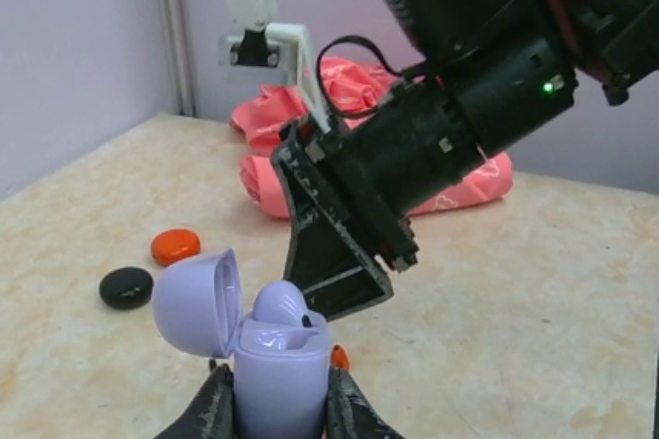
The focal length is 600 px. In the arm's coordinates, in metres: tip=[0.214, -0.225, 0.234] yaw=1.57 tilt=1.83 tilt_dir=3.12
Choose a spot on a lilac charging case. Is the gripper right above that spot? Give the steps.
Lilac charging case: at (280, 356)
Spot straight below the gripper: (284, 384)
Offset right in the image ≈ 0.002 m
Offset up in the image ≈ -0.020 m, after correcting for the viewing angle (in raw pixels, the point is above the landing spot)
Image right, in the arm's axes = (cos(yaw), sin(yaw)) = (cos(1.57), sin(1.57)) = (0.001, 1.000)
Image up, in the arm's axes = (-sin(yaw), cos(yaw)) = (-1.000, 0.001)
Move = offset right × image right + offset up × image up = 0.002 × (0.001, 1.000) + (-0.020) × (-1.000, 0.001) = (0.020, 0.002) m
Target = tip + move = (0.214, -0.225) + (0.020, 0.002) = (0.234, -0.223) m
Distance to move = √(0.020² + 0.002²) = 0.02010 m
Lined up (within 0.02 m)? 0.02010 ≥ 0.02, so no
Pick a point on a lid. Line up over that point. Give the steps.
Lid: at (199, 291)
Spot straight below the gripper: (284, 384)
Offset right in the image ≈ -0.013 m
Offset up in the image ≈ -0.011 m, after correcting for the viewing angle (in raw pixels, the point is above the landing spot)
Image right, in the arm's axes = (cos(yaw), sin(yaw)) = (cos(1.57), sin(1.57)) = (0.001, 1.000)
Image up, in the arm's axes = (-sin(yaw), cos(yaw)) = (-1.000, 0.001)
Move = offset right × image right + offset up × image up = -0.013 × (0.001, 1.000) + (-0.011) × (-1.000, 0.001) = (0.011, -0.013) m
Target = tip + move = (0.214, -0.225) + (0.011, -0.013) = (0.225, -0.238) m
Distance to move = √(0.011² + (-0.013)²) = 0.017 m
Lined up before moving (within 0.02 m)? 0.017 < 0.02, so yes
